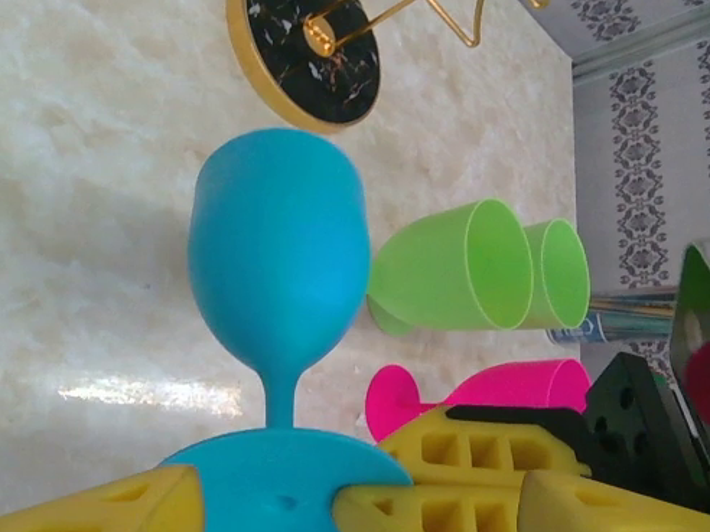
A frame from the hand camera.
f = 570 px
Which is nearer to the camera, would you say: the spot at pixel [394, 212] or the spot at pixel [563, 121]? The spot at pixel [394, 212].
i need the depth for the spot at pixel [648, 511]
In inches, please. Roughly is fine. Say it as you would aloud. Three inches.
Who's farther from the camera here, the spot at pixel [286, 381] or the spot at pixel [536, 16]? The spot at pixel [536, 16].
